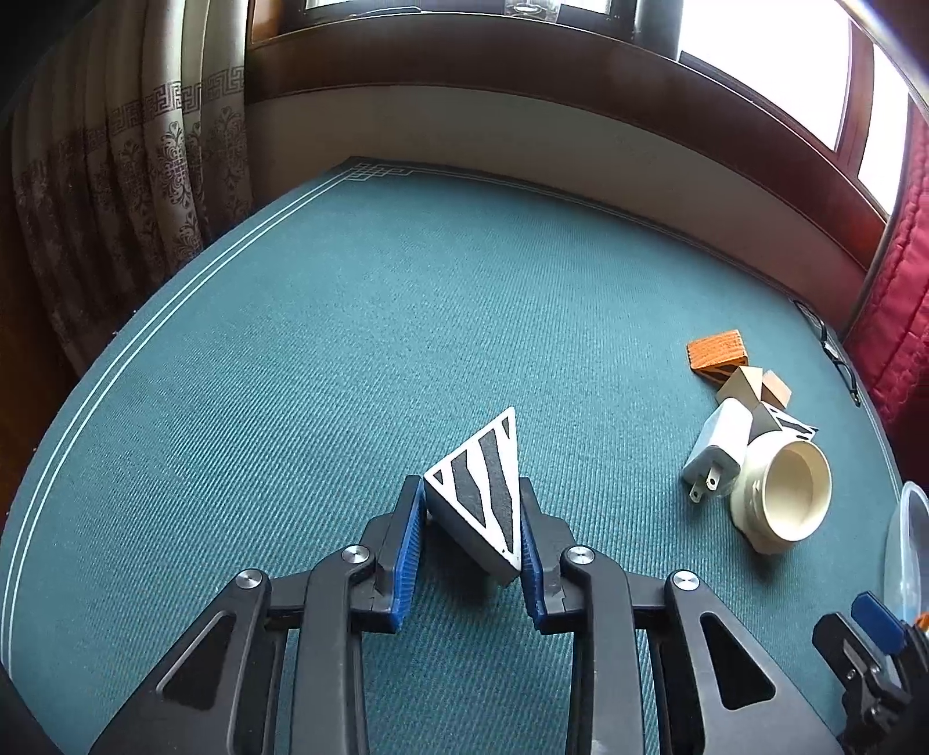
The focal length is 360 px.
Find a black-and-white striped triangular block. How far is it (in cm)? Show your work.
Position in the image: (472, 488)
Opposite edges: (426, 500), (518, 495)
Span in the image = √((518 - 426)² + (500 - 495)²) = 92 px
True span ≈ 2.7 cm
Depth = focal length × true span / span in the image = 360 × 2.7 / 92 = 10.6 cm
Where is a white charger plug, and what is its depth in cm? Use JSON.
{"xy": [714, 462], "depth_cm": 12.8}
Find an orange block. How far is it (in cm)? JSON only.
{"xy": [714, 358], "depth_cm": 18.9}
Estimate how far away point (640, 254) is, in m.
0.301
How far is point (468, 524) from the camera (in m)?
0.094
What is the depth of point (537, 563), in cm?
7.6
